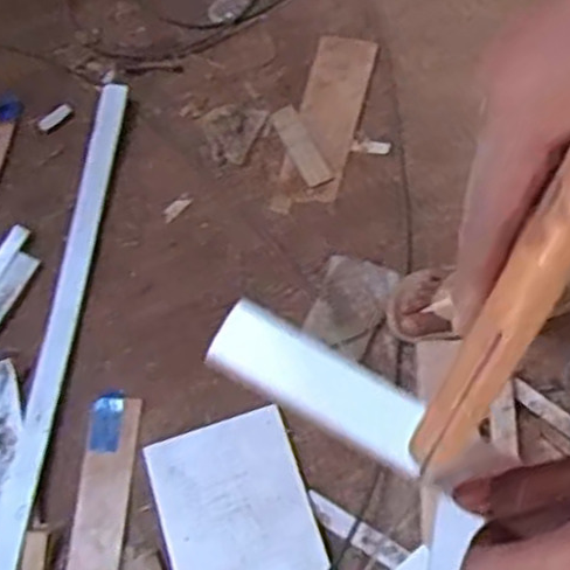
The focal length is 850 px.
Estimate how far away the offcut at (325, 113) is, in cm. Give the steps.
Endpoints: (339, 36), (286, 213)
Real size: about 31.2 cm
Apparent size = sqrt((339 - 286)^2 + (213 - 36)^2) = 185 px
Depth = focal length * real size / apparent size = 850 * 31.2 / 185 = 143.4 cm
